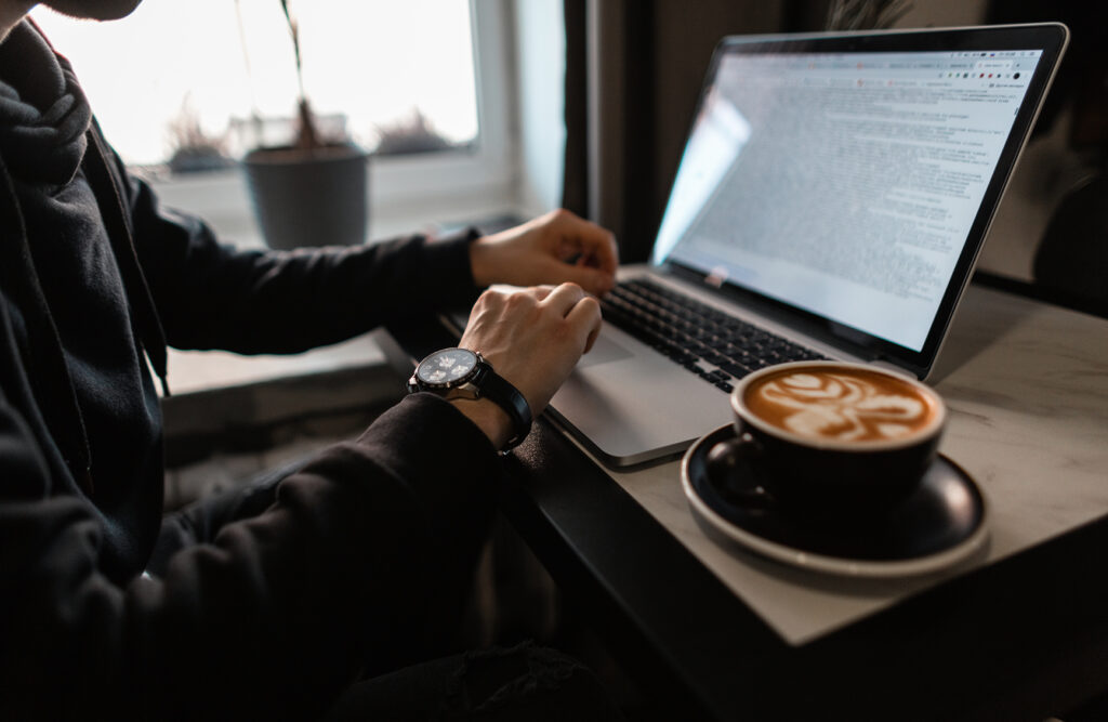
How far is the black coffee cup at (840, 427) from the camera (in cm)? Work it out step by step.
Opposite edges: (730, 406), (942, 437)
Physical size ≈ 12.4 cm
Size in pixels = √((942 − 730)² + (437 − 406)²) = 214 px
Focal length ≈ 700 px
Distance = focal length × physical size ÷ size in pixels = 700 × 12.4 ÷ 214 = 40.6 cm
